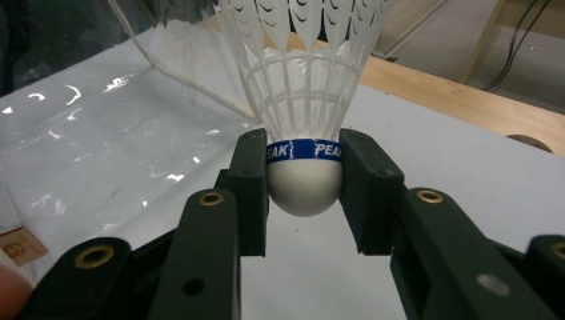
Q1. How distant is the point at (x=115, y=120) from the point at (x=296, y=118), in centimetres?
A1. Around 30.8 centimeters

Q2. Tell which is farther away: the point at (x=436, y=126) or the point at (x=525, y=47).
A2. The point at (x=525, y=47)

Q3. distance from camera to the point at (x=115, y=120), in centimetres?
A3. Around 33.3 centimeters

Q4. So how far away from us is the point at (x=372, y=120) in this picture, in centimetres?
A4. Around 31.2 centimeters

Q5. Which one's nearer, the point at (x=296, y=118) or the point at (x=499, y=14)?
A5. The point at (x=296, y=118)

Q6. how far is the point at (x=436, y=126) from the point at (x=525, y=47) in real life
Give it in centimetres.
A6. Around 194.3 centimeters

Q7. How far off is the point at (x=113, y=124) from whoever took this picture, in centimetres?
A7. Around 32.9 centimeters

